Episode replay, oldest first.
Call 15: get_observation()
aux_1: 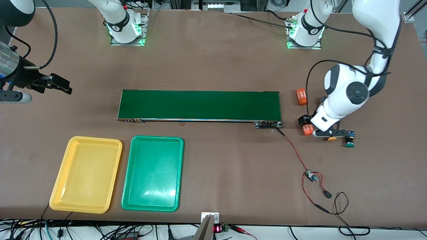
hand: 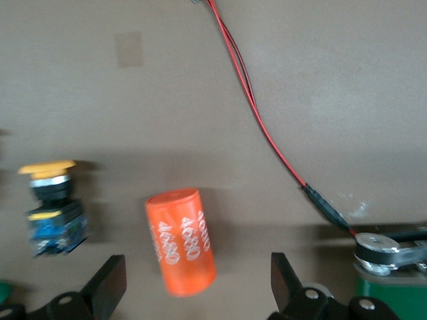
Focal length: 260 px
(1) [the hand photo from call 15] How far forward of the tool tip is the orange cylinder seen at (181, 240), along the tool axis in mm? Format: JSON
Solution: {"estimate_mm": 42}
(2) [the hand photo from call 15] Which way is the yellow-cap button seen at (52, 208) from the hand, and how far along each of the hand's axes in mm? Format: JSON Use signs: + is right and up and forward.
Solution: {"right_mm": -126, "up_mm": 20, "forward_mm": 52}
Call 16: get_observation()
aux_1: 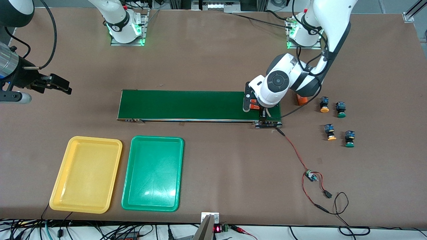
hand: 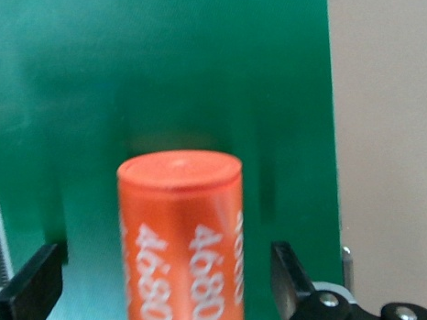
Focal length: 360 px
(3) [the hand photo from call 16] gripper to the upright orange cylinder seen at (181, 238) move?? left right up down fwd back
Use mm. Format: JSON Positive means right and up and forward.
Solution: {"right_mm": 7, "up_mm": 26, "forward_mm": -45}
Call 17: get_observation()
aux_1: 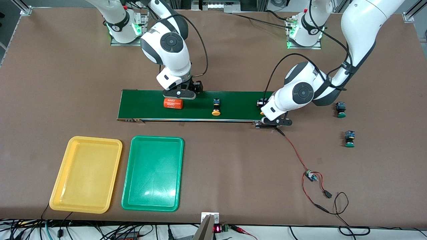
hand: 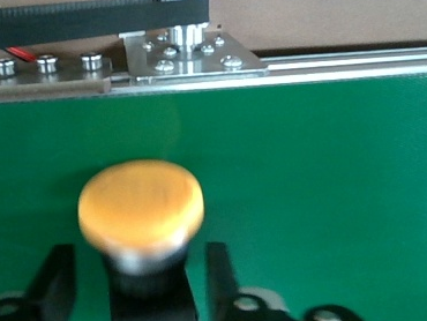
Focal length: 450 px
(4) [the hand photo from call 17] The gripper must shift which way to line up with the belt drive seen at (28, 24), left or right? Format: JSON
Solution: {"estimate": "left"}
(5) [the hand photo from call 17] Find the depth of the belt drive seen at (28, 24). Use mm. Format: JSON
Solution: {"estimate_mm": 150}
